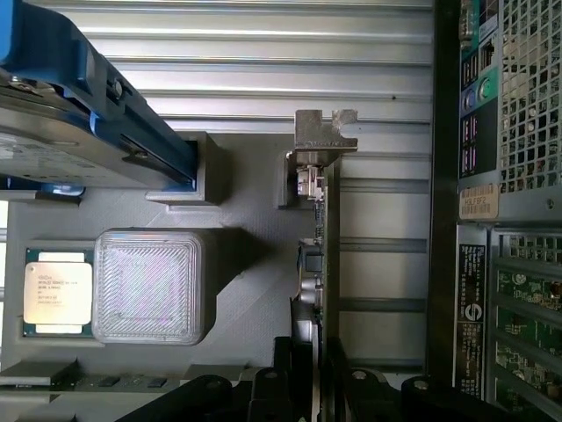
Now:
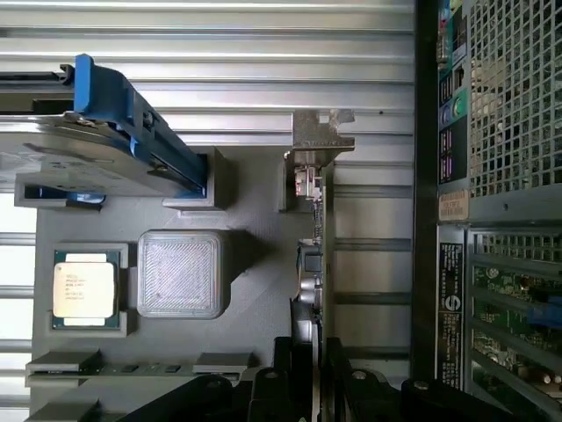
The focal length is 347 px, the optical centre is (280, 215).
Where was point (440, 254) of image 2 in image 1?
[460, 257]
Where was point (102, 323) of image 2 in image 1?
[78, 330]
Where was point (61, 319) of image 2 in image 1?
[33, 326]
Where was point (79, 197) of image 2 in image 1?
[56, 189]
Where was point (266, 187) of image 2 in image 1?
[265, 180]
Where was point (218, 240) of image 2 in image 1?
[198, 243]
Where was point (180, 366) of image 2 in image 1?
[166, 379]
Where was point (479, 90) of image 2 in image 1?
[513, 69]
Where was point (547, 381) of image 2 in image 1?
out of view
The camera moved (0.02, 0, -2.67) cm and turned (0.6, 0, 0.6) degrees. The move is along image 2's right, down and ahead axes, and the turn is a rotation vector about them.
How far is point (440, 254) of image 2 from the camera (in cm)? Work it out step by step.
In image 1: (460, 257)
Lens distortion: small
Corrected for the turn = (460, 257) rotated by (-0.6, 0, -0.6) degrees = (461, 259)
Disparity in x = 461 − 440 = 21 px
Pixels from centre = 461 − 280 = 181 px
Depth = (focal length × move right − pixels from centre × move ahead) ÷ disparity = (347 × 0.02 − 181 × (-2.67)) ÷ 21 = (6.94 − (-483.27)) ÷ 21 = 490.21 ÷ 21 = 23.3 cm
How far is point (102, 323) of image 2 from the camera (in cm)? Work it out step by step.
In image 1: (78, 330)
Lens distortion: small
Corrected for the turn = (78, 330) rotated by (-0.6, 0, -0.6) degrees = (79, 336)
Disparity in x = 79 − 102 = -23 px
Pixels from centre = 79 − 280 = -201 px
Depth = (focal length × move right − pixels from centre × move ahead) ÷ disparity = (347 × 0.02 − (-201) × (-2.67)) ÷ (-23) = (6.94 − 536.67) ÷ (-23) = -529.73 ÷ (-23) = 23.0 cm
